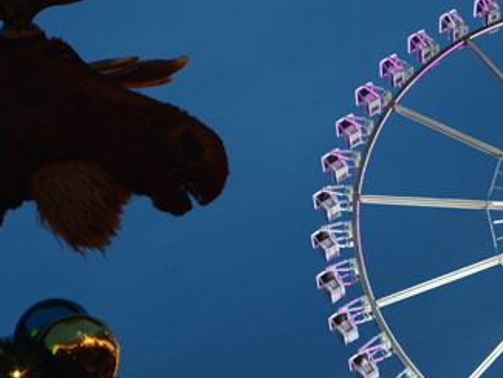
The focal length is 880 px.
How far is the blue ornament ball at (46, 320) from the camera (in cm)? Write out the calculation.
Edge pixels: (14, 340), (78, 303)
Physical span: about 31.8 cm
Apparent span = sqrt((78 - 14)^2 + (340 - 303)^2) = 74 px
Depth = focal length * physical span / apparent span = 880 * 31.8 / 74 = 378.2 cm
